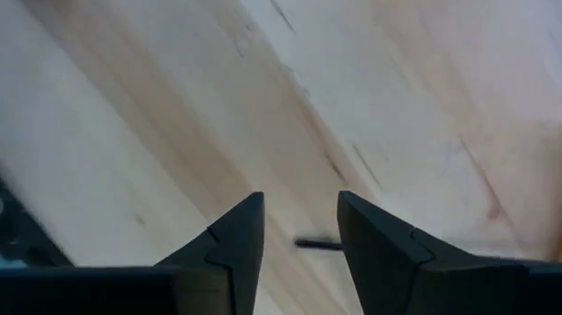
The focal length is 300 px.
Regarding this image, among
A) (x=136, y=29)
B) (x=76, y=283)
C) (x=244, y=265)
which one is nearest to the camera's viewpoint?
(x=76, y=283)

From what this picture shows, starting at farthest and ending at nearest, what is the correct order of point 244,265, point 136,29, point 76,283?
point 136,29, point 244,265, point 76,283

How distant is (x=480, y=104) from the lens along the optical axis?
12.6cm

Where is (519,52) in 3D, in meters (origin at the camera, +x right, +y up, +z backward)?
(0.099, 0.044, -0.122)

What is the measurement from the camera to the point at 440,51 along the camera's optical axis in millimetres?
123

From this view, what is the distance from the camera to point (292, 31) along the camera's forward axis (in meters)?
0.123

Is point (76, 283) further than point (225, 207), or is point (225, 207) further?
point (225, 207)

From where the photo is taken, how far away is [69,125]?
13.3cm

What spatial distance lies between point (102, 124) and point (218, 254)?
0.103m

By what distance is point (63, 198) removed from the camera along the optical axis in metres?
0.139

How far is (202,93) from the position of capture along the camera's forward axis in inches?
5.06

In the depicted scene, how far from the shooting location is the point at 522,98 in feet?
0.411

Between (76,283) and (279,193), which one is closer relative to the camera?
(76,283)

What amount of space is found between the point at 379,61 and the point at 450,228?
0.082 meters

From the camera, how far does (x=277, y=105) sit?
128 millimetres

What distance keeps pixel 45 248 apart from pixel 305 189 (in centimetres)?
13.1

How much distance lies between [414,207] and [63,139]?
0.163 meters

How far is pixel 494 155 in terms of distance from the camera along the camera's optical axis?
13.0cm

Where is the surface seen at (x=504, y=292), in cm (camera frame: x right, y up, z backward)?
(2.9, -1.8, -3.9)

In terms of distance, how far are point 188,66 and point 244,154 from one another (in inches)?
1.76

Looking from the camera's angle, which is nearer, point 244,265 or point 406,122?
point 244,265

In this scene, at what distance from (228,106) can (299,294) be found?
96 millimetres

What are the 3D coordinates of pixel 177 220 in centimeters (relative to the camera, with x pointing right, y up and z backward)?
(-4.9, -3.0, -13.9)
